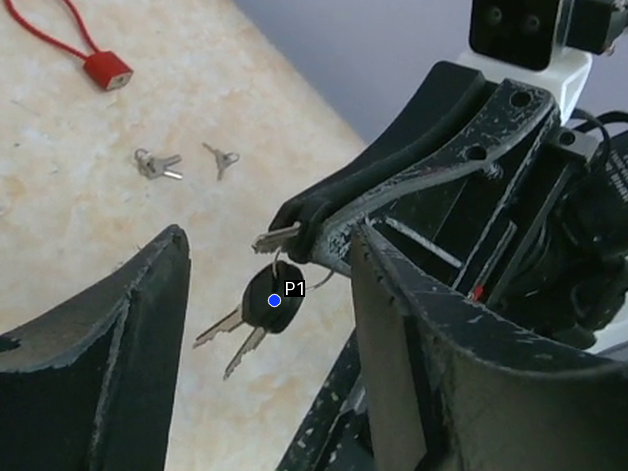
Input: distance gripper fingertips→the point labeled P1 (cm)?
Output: 4.3 centimetres
